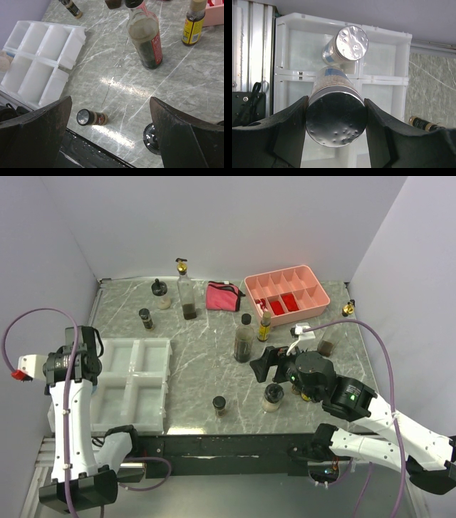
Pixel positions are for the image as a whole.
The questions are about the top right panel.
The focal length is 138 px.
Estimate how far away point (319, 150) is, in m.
0.377
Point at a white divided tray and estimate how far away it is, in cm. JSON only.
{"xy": [386, 33], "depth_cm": 32.3}
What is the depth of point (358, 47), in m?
0.227
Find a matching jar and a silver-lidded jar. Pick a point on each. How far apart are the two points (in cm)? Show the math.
Matching jar: at (349, 43), depth ≈ 22.2 cm
Silver-lidded jar: at (333, 78), depth ≈ 15.3 cm
Offset across the image ≈ 6.4 cm
Depth offset = 22.2 − 15.3 = 6.9 cm
Straight-line distance = √(offset across the image² + depth offset²) = √(6.4² + 6.9²) = 9.4 cm
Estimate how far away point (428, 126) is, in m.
0.395
